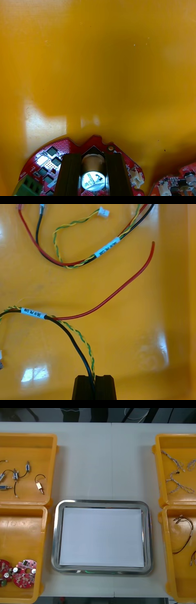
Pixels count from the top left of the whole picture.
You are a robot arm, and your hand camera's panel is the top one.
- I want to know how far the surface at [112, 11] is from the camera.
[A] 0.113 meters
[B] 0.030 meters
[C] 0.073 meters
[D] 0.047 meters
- C
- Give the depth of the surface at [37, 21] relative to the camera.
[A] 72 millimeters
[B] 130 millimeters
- A
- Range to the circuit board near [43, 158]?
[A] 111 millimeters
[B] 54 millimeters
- A
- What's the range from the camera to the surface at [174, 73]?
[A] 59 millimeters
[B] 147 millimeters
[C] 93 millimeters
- C
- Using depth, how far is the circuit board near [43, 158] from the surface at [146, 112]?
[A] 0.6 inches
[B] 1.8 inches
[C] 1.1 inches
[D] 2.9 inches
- D
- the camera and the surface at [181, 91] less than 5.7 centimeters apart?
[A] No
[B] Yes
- A
